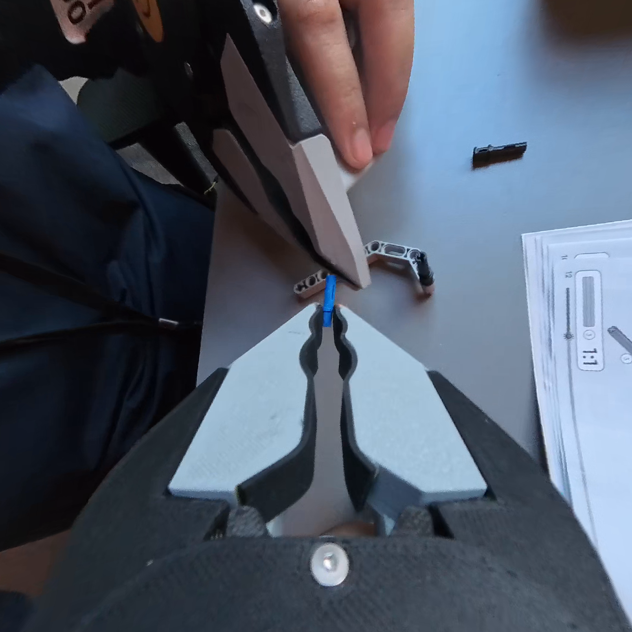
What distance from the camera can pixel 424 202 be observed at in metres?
0.183

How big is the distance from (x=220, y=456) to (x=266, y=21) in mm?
132

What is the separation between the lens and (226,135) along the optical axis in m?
0.157

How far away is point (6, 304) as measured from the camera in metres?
0.210

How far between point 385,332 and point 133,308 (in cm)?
19.9

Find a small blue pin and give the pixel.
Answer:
(330, 301)

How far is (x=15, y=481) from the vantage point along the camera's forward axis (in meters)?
0.210

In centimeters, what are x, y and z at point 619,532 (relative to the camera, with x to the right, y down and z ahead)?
(11.9, 8.5, 11.7)

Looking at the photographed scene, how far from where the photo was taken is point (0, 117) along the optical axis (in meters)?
0.213

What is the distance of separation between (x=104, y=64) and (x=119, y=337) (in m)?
0.216

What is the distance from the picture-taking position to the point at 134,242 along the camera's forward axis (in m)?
0.276

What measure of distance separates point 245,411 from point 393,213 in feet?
0.486

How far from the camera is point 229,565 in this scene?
4.7 cm

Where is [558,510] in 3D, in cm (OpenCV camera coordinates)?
(4.6, 3.7, 5.7)

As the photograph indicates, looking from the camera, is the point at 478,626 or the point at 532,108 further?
the point at 532,108

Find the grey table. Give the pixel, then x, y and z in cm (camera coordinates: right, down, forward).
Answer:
(466, 75), at (8.3, -12.9, 18.5)

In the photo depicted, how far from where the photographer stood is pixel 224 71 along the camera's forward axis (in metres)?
0.132

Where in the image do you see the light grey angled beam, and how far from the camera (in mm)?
(396, 253), 182 mm

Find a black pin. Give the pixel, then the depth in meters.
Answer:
(424, 272), 0.152 meters

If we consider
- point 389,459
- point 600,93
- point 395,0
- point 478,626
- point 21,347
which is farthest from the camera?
point 21,347

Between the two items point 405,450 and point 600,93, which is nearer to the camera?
point 405,450
